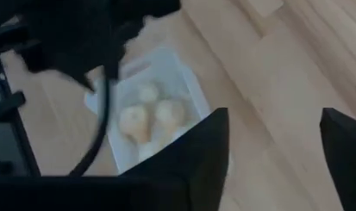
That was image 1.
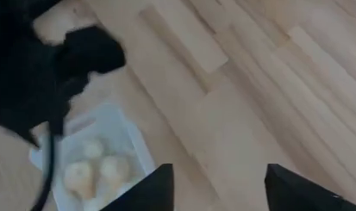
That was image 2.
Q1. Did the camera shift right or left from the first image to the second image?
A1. Right

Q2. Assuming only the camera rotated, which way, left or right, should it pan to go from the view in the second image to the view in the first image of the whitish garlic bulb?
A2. Left

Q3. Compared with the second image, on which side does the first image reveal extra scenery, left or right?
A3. Left

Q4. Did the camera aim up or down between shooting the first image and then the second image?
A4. Up

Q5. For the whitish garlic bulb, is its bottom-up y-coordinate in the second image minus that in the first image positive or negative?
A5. Negative

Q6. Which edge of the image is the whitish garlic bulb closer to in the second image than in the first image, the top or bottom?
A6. Bottom

